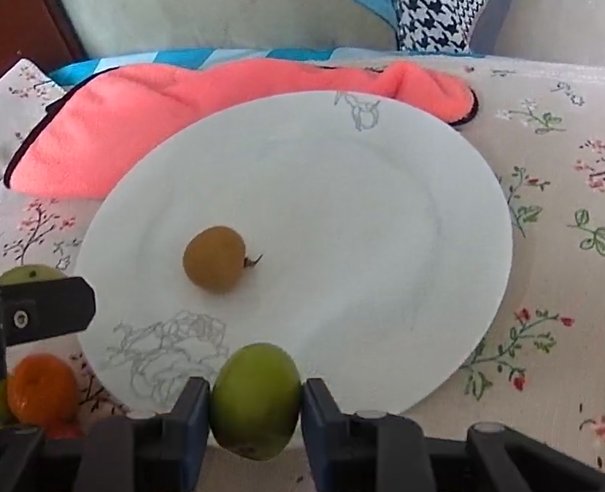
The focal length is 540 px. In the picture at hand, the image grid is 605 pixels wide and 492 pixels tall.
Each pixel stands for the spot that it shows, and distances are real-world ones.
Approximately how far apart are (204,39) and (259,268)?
0.288m

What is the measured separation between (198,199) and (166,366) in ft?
0.335

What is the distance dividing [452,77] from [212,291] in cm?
19.3

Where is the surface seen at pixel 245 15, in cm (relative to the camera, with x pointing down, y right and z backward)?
(-18.8, -4.3, -41.4)

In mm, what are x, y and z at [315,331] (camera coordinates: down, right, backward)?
(35, 6, -222)

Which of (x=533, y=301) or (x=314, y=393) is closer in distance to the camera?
(x=314, y=393)

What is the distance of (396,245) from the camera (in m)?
0.242

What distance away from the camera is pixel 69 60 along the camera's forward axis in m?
0.499

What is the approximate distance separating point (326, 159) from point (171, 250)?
0.094 metres

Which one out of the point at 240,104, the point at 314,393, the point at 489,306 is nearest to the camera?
the point at 314,393

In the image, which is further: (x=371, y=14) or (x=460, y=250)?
(x=371, y=14)

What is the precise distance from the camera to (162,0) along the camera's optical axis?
432mm

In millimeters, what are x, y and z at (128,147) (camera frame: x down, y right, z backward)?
(-61, -106, -317)

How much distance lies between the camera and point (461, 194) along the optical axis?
0.802 feet

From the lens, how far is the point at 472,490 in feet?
0.268

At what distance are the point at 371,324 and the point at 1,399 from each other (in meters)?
0.167

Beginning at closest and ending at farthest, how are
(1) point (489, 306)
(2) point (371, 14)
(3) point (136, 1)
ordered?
(1) point (489, 306), (2) point (371, 14), (3) point (136, 1)

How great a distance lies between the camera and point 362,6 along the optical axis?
0.377 m

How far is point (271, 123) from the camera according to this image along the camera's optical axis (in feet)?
1.006

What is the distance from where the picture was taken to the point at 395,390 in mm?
189

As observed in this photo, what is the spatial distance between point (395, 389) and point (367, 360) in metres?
0.018

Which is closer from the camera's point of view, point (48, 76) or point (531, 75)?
point (531, 75)

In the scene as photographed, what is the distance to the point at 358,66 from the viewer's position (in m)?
0.361
